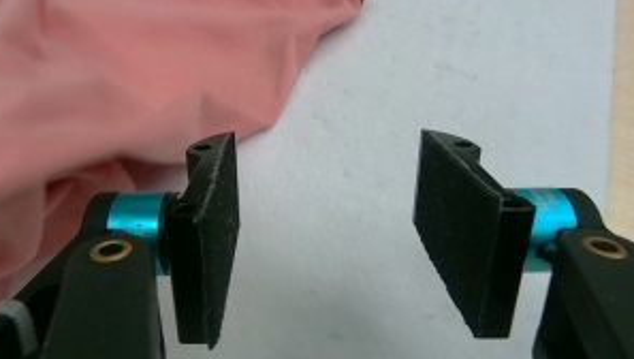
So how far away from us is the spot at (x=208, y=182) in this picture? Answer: Looks like 8.3 centimeters.
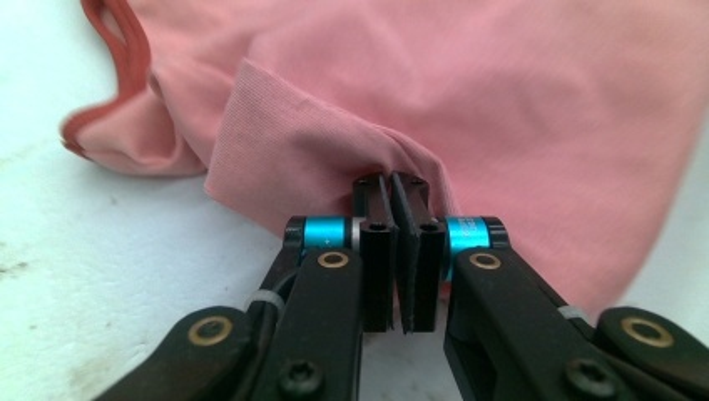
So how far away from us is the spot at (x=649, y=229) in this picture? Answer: Looks like 12.0 centimeters.
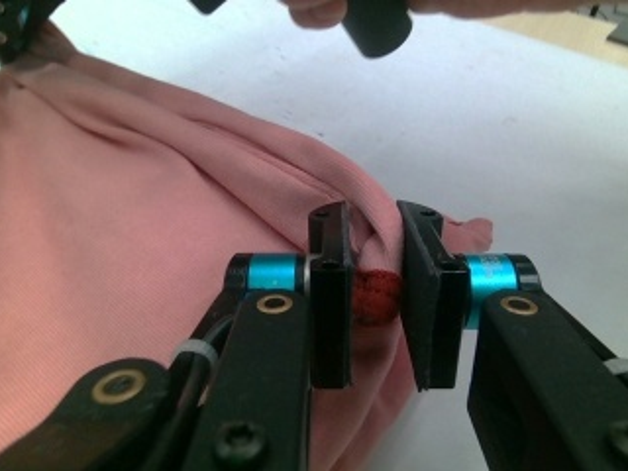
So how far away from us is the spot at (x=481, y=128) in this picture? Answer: Looks like 21.8 centimeters.
